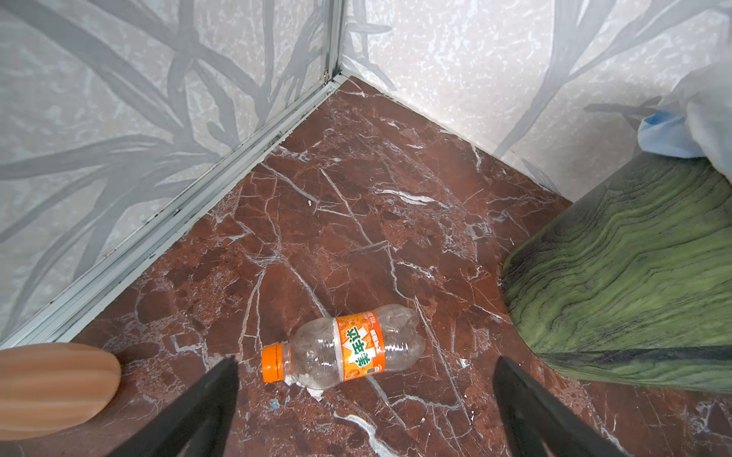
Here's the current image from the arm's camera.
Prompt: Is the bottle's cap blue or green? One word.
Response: Orange

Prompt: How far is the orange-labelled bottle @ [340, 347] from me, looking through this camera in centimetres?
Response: 24.0

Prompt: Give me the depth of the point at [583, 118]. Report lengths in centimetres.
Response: 41.7

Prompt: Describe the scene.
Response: A clear plastic bottle with an orange label lies on its side on a reddish-brown marbled floor. To the right is a green, wavy-patterned container with a pale plastic bag at its top, and a smooth tan object is partly visible at the left edge. Pale panels with grey branch patterns meet in a corner behind them.

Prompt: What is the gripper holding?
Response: Nothing

